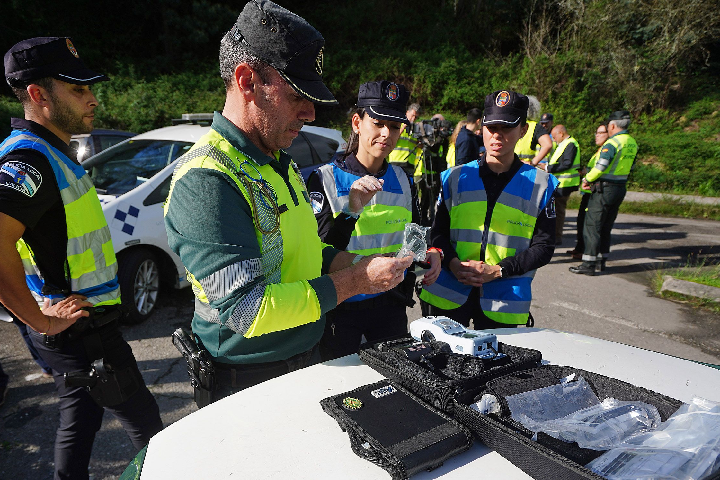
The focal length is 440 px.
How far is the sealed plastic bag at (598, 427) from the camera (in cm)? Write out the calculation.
Edges: (537, 430), (660, 419)
Real size ≈ 29.9 cm
Apparent size = √((660 - 537)² + (430 - 419)²) = 123 px
Distance from the camera = focal length × real size / apparent size = 440 × 29.9 / 123 = 107.0 cm
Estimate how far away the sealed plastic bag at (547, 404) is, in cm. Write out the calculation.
Edges: (511, 417), (595, 394)
Real size ≈ 22.9 cm
Apparent size = √((595 - 511)² + (417 - 394)²) = 87 px
Distance from the camera = focal length × real size / apparent size = 440 × 22.9 / 87 = 115.8 cm
